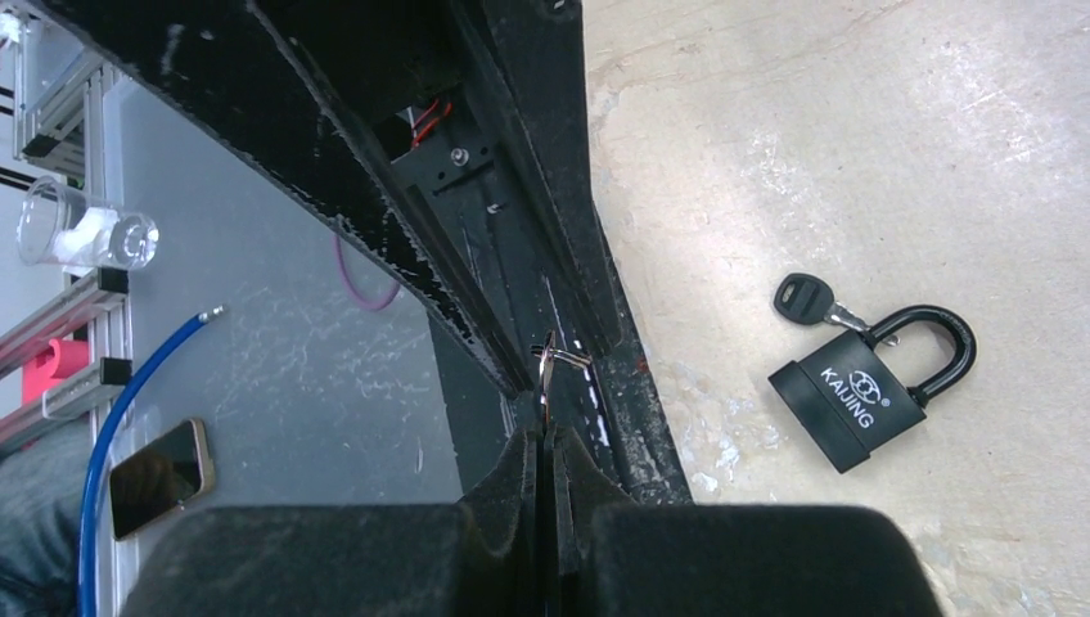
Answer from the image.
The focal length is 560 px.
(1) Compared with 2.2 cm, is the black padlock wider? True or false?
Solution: true
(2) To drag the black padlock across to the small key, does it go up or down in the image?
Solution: up
